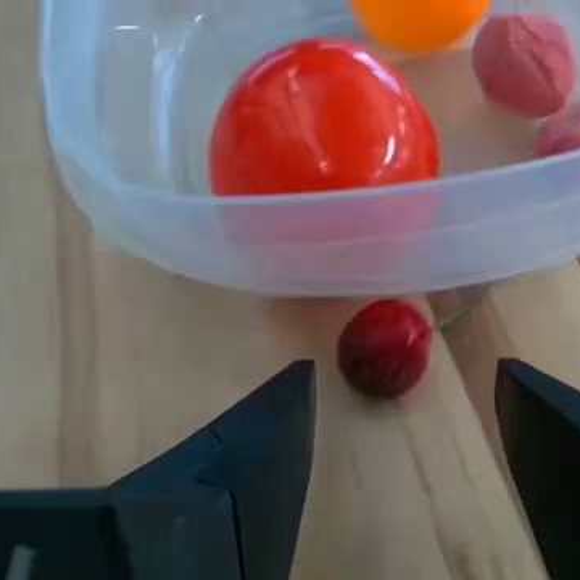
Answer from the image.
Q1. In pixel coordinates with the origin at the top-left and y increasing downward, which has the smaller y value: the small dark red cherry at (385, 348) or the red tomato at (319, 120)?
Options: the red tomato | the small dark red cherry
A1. the red tomato

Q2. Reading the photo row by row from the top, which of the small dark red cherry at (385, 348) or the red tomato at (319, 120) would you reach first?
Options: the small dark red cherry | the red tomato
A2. the red tomato

